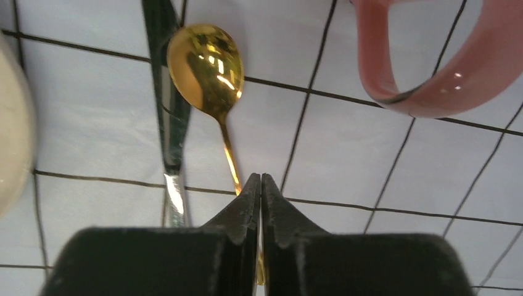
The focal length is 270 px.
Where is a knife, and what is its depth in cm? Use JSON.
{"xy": [162, 24], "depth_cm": 14.4}
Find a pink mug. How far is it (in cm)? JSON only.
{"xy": [483, 68], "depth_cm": 6.4}
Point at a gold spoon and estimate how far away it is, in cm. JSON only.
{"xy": [204, 58], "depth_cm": 13.6}
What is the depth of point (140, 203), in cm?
18.7
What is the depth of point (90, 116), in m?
0.159
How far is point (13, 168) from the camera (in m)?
0.158
